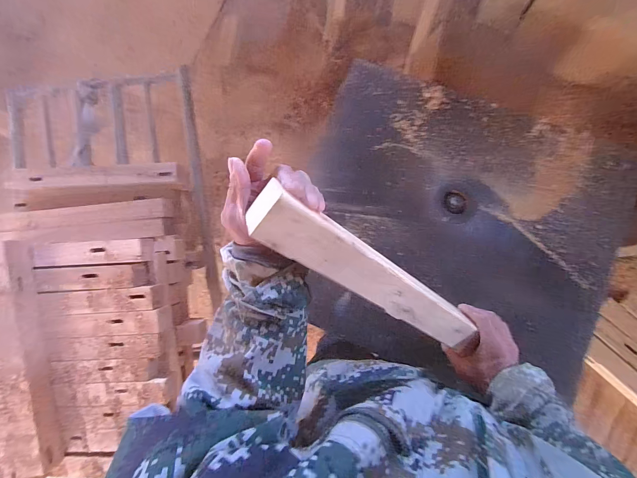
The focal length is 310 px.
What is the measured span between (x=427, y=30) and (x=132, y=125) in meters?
1.008

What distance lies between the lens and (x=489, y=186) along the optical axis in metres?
0.631

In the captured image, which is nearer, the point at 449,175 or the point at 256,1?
the point at 449,175

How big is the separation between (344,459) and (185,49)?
1.950 m

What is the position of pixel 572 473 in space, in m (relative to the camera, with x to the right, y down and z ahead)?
(0.225, 0.208, 0.272)

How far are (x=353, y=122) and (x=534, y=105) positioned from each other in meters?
1.317

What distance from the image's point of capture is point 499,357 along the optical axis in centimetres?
45.5

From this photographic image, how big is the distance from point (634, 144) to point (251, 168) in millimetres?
1746

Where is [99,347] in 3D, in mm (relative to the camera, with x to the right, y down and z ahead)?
(-504, 250, 707)

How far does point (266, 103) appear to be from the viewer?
149.9 centimetres

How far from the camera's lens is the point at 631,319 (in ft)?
2.434

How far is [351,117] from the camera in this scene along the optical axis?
2.152 feet

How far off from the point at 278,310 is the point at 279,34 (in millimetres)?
1648

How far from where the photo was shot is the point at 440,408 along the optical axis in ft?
1.117

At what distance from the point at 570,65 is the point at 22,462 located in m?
2.175

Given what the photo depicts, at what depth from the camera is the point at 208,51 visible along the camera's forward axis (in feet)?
5.078

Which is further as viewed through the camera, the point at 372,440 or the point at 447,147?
the point at 447,147

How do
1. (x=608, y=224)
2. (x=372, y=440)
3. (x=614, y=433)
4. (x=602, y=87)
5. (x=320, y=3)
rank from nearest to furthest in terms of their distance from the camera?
(x=372, y=440), (x=608, y=224), (x=614, y=433), (x=602, y=87), (x=320, y=3)

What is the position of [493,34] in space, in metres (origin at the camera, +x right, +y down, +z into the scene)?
(0.819, -0.953, 1.433)

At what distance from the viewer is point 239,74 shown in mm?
1512

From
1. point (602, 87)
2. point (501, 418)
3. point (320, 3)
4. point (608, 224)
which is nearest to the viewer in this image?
point (501, 418)

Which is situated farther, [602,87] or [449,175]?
[602,87]

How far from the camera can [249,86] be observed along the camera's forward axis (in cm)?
151.2
